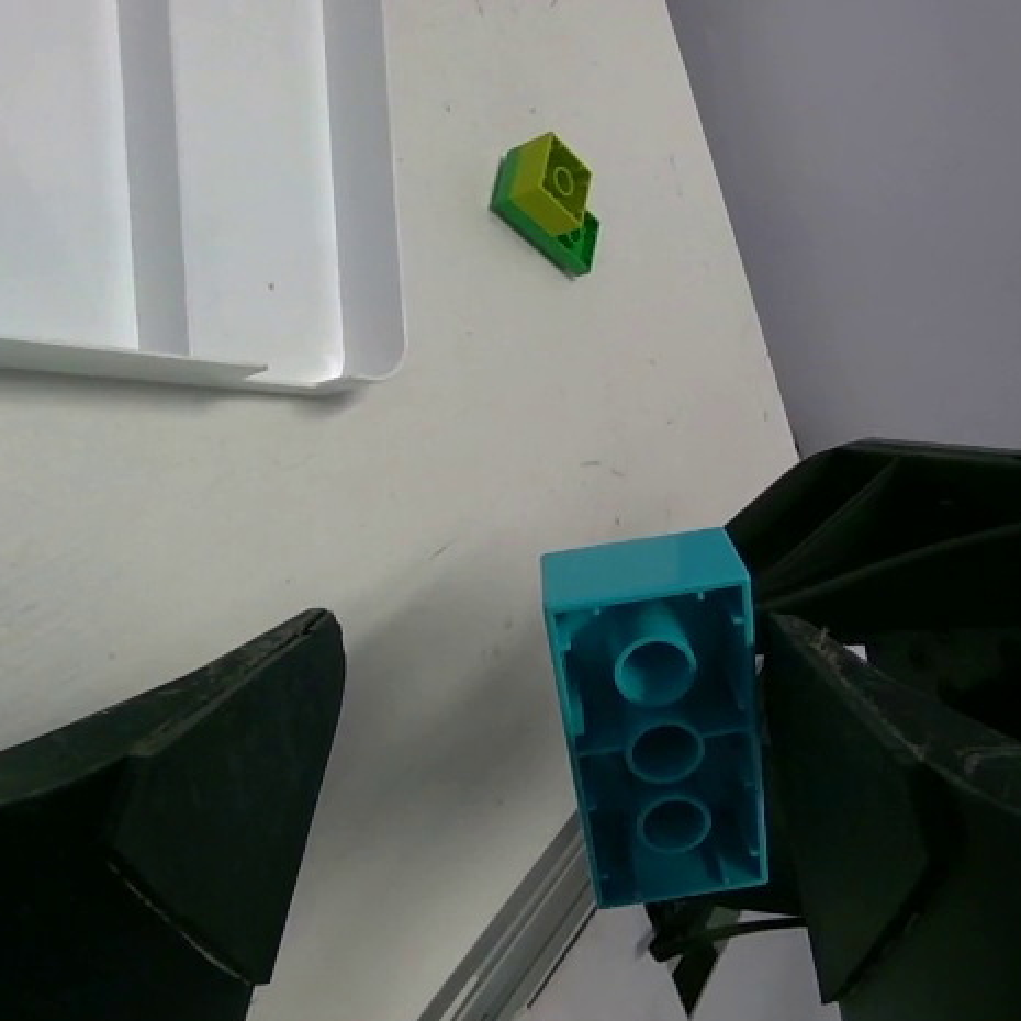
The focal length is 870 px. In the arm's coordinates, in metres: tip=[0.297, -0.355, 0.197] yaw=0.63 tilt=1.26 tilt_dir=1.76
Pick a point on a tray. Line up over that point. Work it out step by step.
Tray: pixel (27, 198)
Going straight down, the gripper lands at: (549, 632)
Error right in the picture ~ -0.032 m
Error up in the picture ~ 0.129 m
Picture right, in the arm's axes = (cos(yaw), sin(yaw)) = (cos(0.63), sin(0.63)) = (0.808, 0.589)
Picture up, in the arm's axes = (-sin(yaw), cos(yaw)) = (-0.589, 0.808)
Move = error right * picture right + error up * picture up = -0.032 * (0.808, 0.589) + 0.129 * (-0.589, 0.808) = (-0.102, 0.085) m
Target = tip + move = (0.297, -0.355) + (-0.102, 0.085) = (0.195, -0.270) m
Distance to move = sqrt((-0.102)**2 + 0.085**2) = 0.133 m
Lined up before the move (within 0.02 m)? 0.133 >= 0.02, so no
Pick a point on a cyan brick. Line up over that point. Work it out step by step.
Cyan brick: pixel (653, 749)
Going straight down, the gripper lands at: (549, 632)
Error right in the picture ~ 0.012 m
Error up in the picture ~ -0.020 m
Picture right, in the arm's axes = (cos(yaw), sin(yaw)) = (cos(0.63), sin(0.63)) = (0.808, 0.589)
Picture up, in the arm's axes = (-sin(yaw), cos(yaw)) = (-0.589, 0.808)
Move = error right * picture right + error up * picture up = 0.012 * (0.808, 0.589) + (-0.020) * (-0.589, 0.808) = (0.021, -0.009) m
Target = tip + move = (0.297, -0.355) + (0.021, -0.009) = (0.318, -0.364) m
Distance to move = sqrt(0.021**2 + (-0.009)**2) = 0.023 m
Lined up before the move (within 0.02 m)? 0.023 >= 0.02, so no
